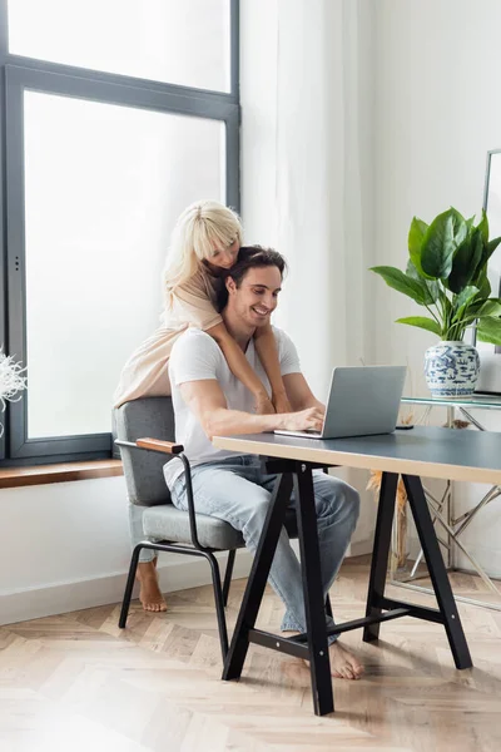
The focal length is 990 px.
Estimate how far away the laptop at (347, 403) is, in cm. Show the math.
Opposite edges: (274, 430), (396, 425)
Real size ≈ 31.6 cm
Apparent size = √((396 − 274)² + (430 − 425)²) = 122 px
Distance from the camera = focal length × real size / apparent size = 990 × 31.6 / 122 = 256.4 cm
